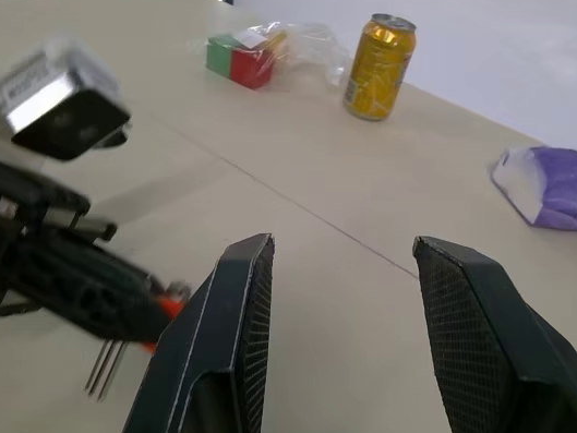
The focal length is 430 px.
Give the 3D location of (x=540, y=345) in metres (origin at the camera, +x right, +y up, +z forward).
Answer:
(0.036, -0.019, 0.062)

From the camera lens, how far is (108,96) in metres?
0.177

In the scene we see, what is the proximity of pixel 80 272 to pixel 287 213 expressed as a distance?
25.7 cm

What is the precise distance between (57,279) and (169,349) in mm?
118

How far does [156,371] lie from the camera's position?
0.200 feet

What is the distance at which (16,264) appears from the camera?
0.527 feet

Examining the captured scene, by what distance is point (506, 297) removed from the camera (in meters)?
0.069

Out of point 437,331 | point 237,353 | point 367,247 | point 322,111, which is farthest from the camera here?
point 322,111

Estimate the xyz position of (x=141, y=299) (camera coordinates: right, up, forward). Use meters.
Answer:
(-0.054, -0.031, 0.157)

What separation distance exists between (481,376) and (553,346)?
0.011 meters

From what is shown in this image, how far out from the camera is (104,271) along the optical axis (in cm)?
16.1

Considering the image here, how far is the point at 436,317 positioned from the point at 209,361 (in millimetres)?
50

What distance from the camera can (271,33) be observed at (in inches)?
24.05

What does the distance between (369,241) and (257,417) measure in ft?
1.076

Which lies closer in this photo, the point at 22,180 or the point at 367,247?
the point at 22,180

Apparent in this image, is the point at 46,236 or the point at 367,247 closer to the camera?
the point at 46,236

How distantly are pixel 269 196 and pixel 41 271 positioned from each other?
10.74 inches

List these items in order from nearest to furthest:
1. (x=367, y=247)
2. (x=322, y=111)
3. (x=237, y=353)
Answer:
(x=237, y=353) → (x=367, y=247) → (x=322, y=111)

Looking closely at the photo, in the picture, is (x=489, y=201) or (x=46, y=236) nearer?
(x=46, y=236)

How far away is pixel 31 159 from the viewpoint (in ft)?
0.617

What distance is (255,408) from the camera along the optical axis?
70mm

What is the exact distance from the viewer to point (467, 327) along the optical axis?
0.235 ft

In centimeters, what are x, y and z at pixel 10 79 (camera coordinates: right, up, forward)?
(-10.8, 5.3, 16.6)
